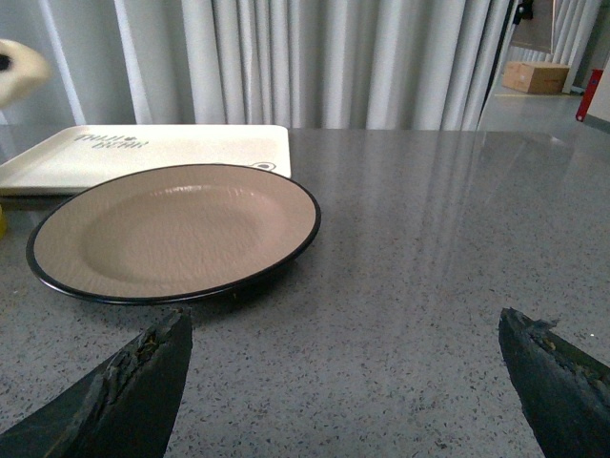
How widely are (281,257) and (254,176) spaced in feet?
0.495

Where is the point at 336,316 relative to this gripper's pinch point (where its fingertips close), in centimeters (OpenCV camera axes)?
(1.5, 3.8, 17.8)

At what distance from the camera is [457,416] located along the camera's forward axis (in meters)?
0.209

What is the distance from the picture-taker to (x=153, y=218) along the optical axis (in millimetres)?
349

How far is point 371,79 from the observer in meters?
0.703

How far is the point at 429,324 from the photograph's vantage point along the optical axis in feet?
0.893

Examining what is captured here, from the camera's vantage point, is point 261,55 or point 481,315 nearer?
point 481,315

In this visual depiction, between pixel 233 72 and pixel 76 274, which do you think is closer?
pixel 76 274

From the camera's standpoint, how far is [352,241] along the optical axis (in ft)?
1.213

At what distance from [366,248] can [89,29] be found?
0.631 m

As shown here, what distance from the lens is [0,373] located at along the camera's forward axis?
230 millimetres

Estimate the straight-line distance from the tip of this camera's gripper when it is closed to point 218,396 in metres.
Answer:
0.149

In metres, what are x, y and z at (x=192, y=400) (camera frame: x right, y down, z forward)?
(-0.065, 0.095, 0.216)

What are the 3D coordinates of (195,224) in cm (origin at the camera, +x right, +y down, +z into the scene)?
(-10.1, -0.8, 35.1)

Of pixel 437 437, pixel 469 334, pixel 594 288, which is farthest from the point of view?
pixel 594 288

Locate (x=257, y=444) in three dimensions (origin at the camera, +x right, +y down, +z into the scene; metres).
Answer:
(-0.025, 0.108, 0.194)

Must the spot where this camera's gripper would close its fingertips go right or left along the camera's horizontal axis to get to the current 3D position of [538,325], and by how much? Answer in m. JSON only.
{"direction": "right", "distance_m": 0.048}

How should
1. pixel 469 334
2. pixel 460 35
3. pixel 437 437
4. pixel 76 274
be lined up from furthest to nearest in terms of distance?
pixel 460 35, pixel 469 334, pixel 76 274, pixel 437 437

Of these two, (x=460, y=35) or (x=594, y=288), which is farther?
(x=460, y=35)

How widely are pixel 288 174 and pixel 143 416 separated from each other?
0.435m

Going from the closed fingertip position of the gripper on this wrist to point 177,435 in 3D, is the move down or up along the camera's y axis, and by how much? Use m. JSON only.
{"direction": "down", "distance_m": 0.084}

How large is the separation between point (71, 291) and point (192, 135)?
1.516 ft

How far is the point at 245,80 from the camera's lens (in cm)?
67.6

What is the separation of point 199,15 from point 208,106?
0.146m

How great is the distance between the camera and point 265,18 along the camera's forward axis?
0.620 metres

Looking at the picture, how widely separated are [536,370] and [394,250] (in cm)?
27.4

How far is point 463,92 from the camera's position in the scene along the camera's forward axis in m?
0.697
